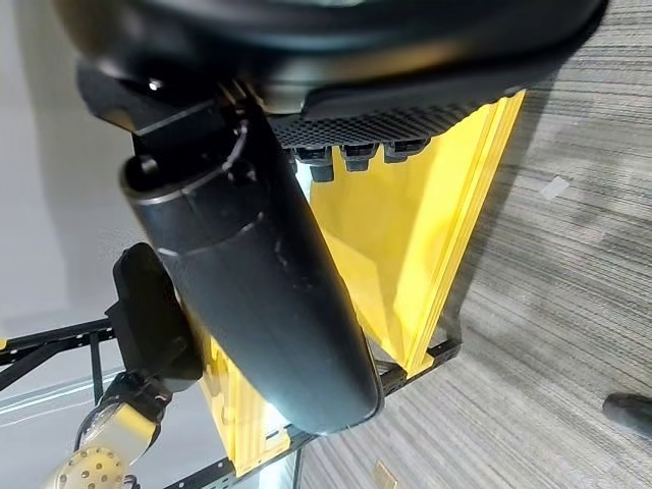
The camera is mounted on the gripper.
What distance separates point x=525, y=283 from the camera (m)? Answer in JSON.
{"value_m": 0.599}
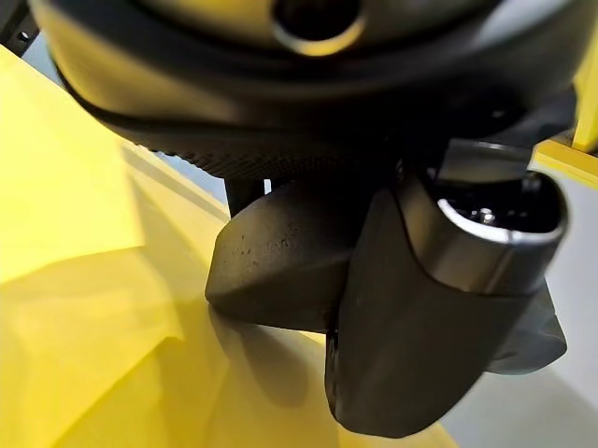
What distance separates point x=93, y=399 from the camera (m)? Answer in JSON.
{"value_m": 0.064}
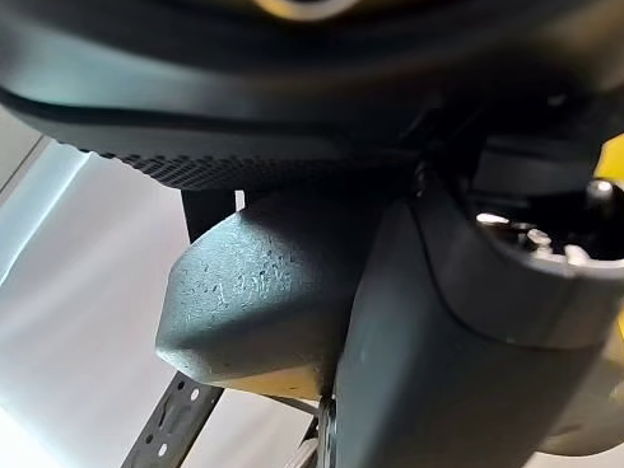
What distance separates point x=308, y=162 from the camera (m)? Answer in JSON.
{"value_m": 0.063}
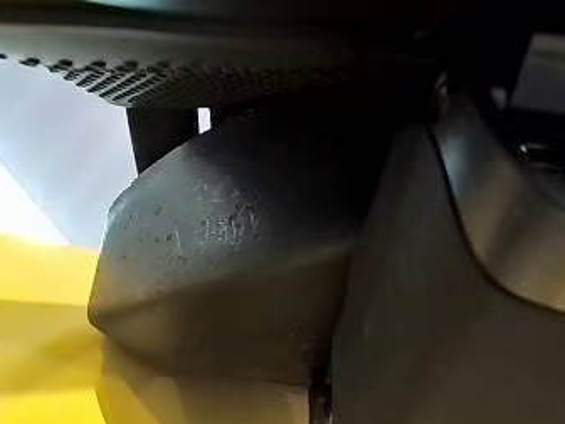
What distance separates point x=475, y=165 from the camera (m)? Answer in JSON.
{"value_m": 0.053}
